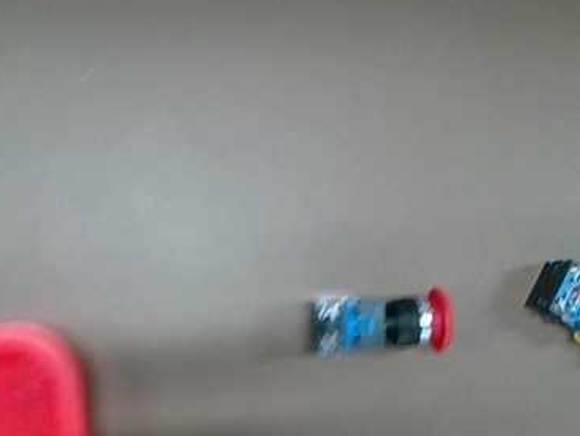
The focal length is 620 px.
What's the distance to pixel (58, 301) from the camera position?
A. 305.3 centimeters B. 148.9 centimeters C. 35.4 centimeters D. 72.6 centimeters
C
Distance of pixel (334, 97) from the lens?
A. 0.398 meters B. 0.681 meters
A
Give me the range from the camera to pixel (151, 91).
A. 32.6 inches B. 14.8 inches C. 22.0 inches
B
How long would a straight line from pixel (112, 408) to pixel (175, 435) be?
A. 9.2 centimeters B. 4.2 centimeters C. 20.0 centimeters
B
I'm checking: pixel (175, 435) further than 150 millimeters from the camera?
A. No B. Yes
B
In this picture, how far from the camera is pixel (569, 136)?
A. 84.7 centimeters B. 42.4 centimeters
B
